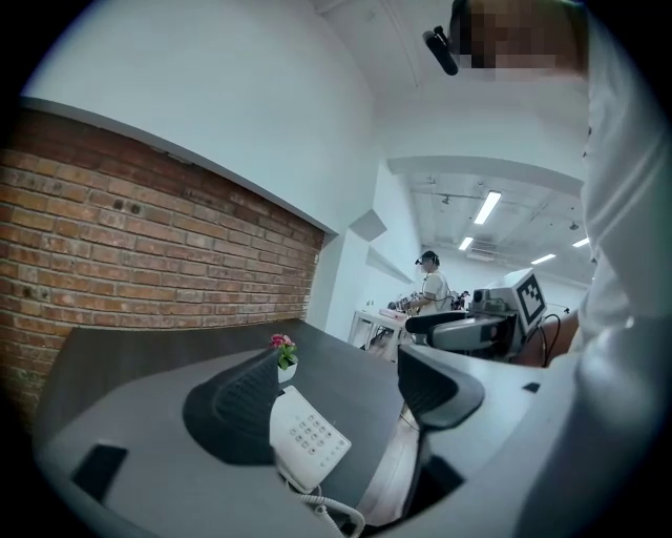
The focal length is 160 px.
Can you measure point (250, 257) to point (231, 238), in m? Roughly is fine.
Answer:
Approximately 0.14 m
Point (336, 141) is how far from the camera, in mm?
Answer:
Approximately 863 mm
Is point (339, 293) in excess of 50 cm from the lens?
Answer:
Yes
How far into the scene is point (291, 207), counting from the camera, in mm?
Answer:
Approximately 760 mm
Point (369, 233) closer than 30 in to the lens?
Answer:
No
